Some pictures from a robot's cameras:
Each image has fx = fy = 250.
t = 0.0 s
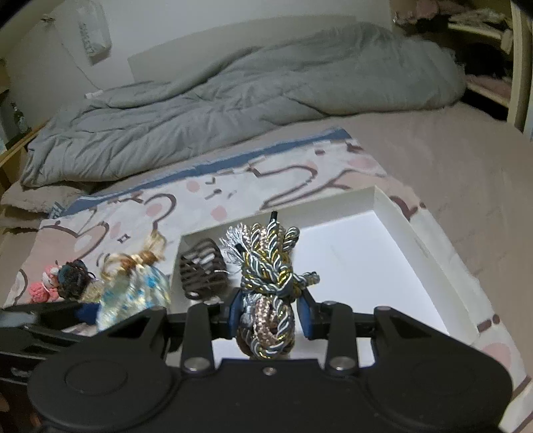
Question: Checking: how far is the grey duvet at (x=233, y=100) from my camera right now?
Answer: 0.700 meters

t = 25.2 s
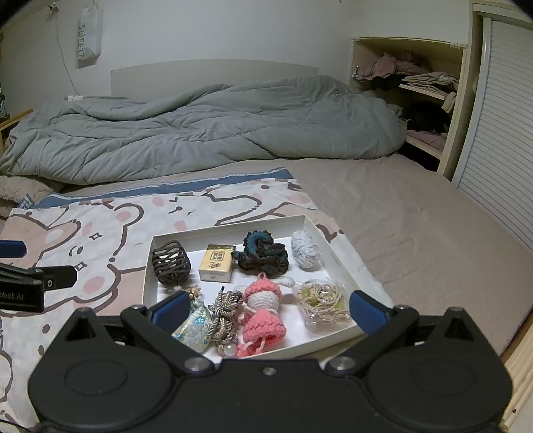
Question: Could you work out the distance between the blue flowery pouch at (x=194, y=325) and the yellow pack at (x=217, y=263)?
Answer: 0.127 meters

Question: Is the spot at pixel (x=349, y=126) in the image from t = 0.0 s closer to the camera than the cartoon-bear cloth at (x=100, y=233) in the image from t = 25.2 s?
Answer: No

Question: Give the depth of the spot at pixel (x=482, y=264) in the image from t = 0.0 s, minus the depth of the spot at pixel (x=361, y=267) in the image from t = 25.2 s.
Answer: -0.160 meters

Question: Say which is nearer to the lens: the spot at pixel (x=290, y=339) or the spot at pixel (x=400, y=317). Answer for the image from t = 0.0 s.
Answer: The spot at pixel (x=400, y=317)

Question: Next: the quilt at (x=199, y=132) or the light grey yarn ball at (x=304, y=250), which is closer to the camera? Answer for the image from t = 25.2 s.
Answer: The light grey yarn ball

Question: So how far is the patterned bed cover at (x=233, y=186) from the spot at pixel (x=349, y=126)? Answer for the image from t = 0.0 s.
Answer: 0.391 meters

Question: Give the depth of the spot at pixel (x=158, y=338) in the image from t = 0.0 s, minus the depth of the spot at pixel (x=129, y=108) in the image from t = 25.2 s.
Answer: -0.824 meters

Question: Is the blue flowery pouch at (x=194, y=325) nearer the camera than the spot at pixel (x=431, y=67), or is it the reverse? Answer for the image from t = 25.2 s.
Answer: The blue flowery pouch at (x=194, y=325)

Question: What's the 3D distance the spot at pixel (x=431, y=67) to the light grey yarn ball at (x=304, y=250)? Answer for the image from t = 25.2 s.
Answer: 1.448 meters

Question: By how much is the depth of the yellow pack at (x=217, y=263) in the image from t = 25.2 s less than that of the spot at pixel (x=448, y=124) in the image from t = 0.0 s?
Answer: 0.176 meters

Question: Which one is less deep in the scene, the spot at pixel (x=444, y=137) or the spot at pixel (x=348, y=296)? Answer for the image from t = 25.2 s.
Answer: The spot at pixel (x=348, y=296)

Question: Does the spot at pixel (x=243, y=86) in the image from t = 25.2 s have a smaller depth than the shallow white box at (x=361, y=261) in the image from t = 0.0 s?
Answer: No

